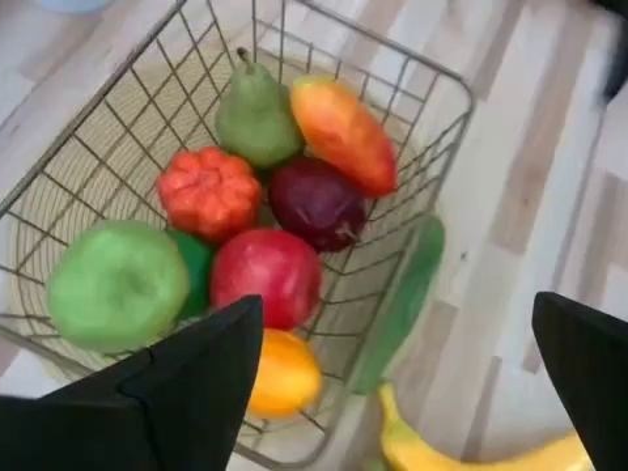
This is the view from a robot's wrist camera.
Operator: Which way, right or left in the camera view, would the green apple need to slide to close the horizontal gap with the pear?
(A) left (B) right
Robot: B
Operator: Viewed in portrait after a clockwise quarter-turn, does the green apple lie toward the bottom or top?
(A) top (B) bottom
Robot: A
